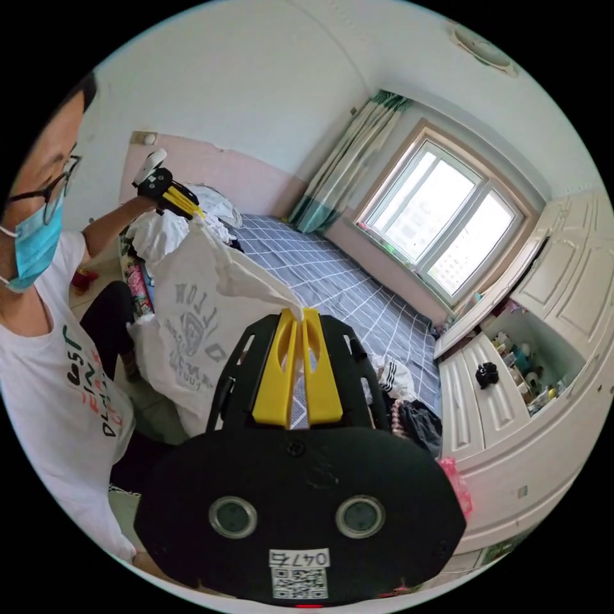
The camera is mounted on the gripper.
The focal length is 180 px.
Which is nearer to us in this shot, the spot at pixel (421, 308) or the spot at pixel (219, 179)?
spot at pixel (219, 179)

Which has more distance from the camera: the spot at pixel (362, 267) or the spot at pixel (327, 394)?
spot at pixel (362, 267)

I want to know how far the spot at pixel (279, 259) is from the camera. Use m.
1.38

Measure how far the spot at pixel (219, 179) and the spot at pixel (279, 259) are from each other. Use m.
1.00

